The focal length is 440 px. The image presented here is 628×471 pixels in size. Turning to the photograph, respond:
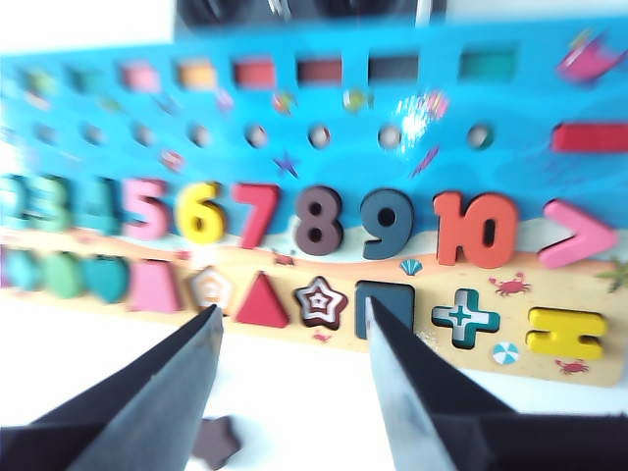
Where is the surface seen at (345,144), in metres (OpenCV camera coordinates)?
(0.014, -0.047, 0.236)

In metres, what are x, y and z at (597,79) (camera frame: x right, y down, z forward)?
(0.123, -0.068, 0.199)

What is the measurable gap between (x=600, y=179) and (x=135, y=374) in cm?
21.1

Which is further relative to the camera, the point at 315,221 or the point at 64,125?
the point at 64,125

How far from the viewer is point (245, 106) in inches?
9.70

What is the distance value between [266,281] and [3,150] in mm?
208

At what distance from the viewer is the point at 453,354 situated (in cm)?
24.9

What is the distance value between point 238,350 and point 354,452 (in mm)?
94

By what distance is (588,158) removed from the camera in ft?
0.681

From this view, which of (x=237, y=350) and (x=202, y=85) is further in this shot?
(x=237, y=350)

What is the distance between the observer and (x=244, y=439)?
285 mm

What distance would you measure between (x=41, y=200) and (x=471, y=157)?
0.273 meters

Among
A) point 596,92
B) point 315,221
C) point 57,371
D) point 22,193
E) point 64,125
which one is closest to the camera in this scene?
point 596,92

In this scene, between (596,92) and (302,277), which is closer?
(596,92)

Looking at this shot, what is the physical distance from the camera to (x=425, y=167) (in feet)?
0.748

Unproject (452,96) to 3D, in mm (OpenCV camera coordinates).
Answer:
(64, -66, 216)

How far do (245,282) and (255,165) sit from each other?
0.239ft

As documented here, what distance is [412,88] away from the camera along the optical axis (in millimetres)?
220

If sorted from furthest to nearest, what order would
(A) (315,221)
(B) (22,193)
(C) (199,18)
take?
1. (B) (22,193)
2. (C) (199,18)
3. (A) (315,221)

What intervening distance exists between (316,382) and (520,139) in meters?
0.179

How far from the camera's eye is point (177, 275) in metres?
0.289

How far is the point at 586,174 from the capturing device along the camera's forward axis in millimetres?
209

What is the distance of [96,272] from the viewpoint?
30.0 cm
